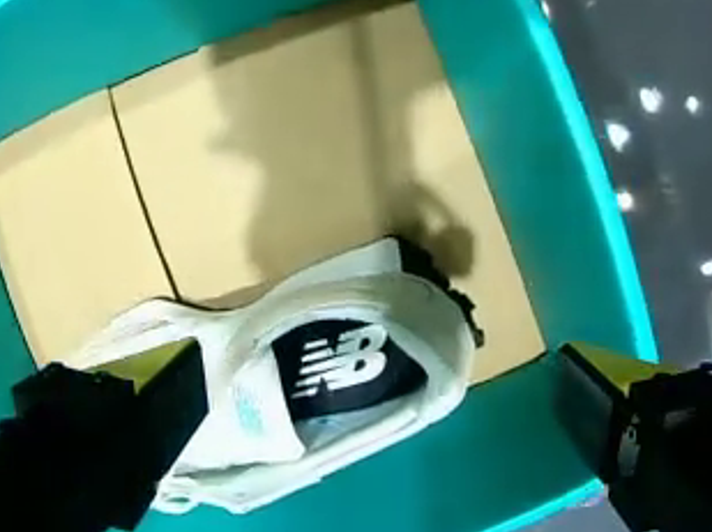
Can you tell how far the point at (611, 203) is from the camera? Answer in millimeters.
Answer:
around 166 mm
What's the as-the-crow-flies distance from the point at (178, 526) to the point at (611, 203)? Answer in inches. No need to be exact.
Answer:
around 11 in
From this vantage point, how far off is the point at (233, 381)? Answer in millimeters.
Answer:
around 218 mm
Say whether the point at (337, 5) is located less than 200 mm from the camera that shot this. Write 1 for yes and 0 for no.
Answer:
0
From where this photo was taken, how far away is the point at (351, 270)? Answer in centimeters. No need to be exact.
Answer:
around 29 cm
